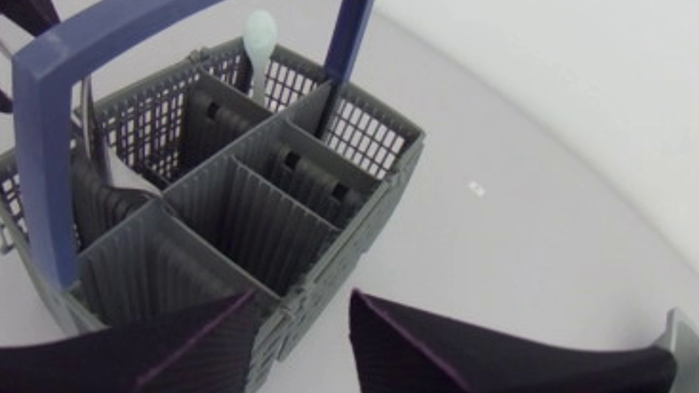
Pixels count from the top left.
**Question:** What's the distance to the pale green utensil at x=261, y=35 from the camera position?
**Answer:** Around 28.7cm.

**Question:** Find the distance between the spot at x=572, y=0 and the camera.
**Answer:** Around 54.0cm.

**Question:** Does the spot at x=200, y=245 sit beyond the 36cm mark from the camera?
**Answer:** No.

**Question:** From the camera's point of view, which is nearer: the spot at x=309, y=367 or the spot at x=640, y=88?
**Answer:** The spot at x=309, y=367.

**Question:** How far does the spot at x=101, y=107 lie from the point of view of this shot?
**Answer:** Around 20.2cm.

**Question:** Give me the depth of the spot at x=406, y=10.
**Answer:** Around 72.0cm.

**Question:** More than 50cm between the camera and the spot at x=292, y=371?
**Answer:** No.

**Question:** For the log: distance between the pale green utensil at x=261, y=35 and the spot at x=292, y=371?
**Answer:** Around 23.0cm.

